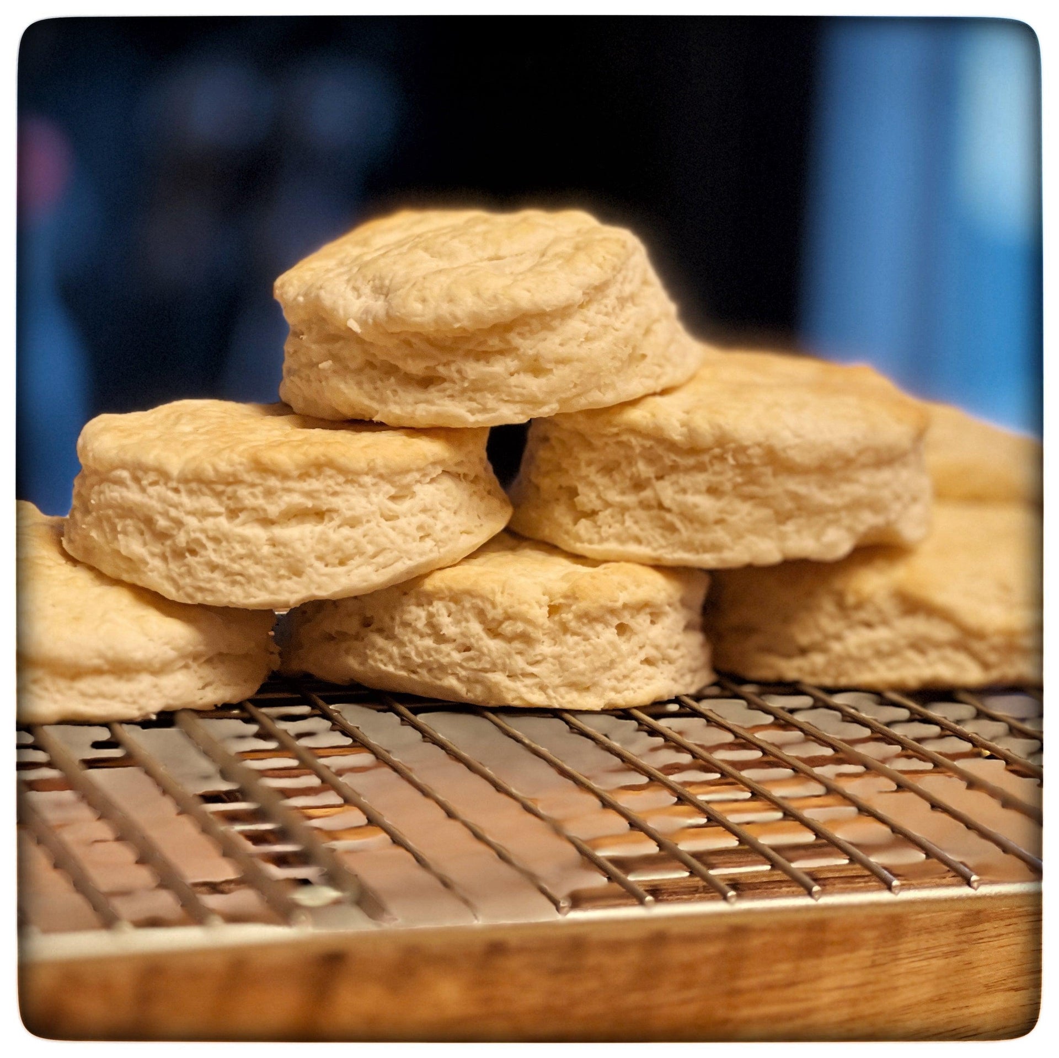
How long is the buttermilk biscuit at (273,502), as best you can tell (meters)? 0.066
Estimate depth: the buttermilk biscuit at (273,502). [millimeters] 303
